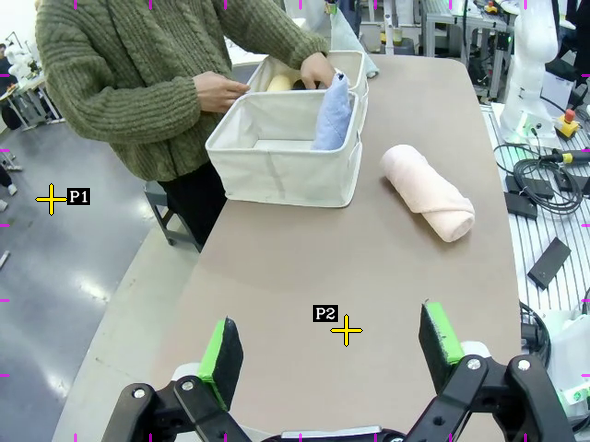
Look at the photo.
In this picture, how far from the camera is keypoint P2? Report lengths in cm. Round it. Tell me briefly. 50 centimeters, roughly.
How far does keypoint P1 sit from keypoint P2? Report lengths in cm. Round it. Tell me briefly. They're about 301 centimeters apart.
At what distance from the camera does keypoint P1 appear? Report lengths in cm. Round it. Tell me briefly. The camera is 245 centimeters from keypoint P1.
